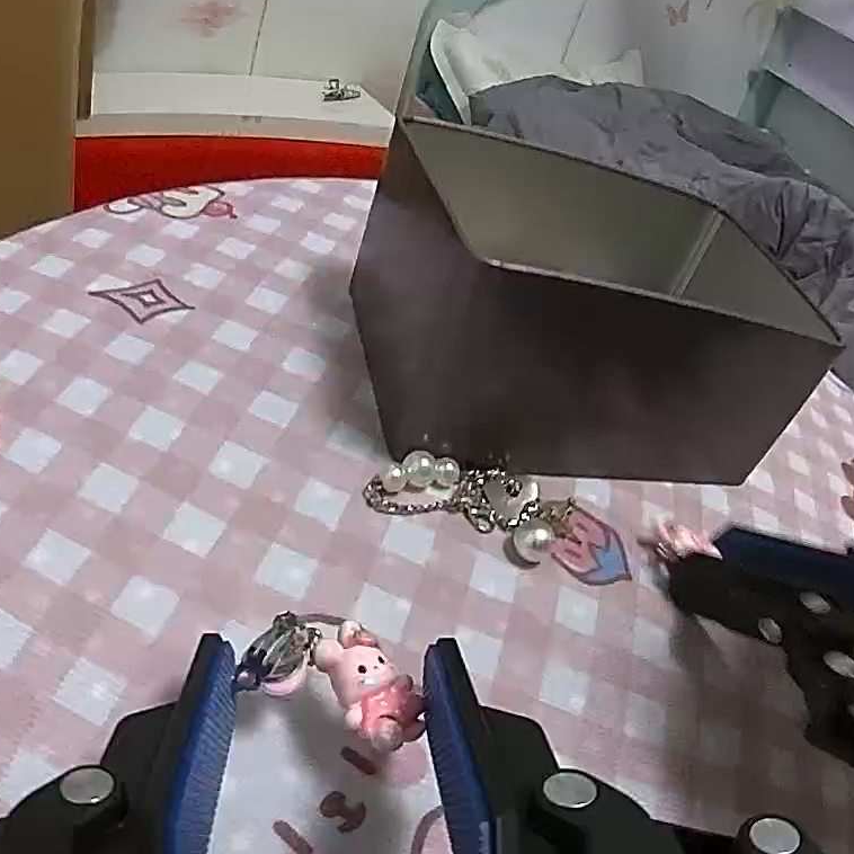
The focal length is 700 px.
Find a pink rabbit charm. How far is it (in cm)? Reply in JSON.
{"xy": [384, 708], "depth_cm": 12.5}
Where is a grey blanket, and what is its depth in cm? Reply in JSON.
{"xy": [666, 139], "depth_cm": 120.7}
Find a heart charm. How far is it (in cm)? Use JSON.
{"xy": [509, 495], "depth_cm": 19.1}
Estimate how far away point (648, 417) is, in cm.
18.8
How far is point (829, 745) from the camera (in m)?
0.102
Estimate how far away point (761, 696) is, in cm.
16.4
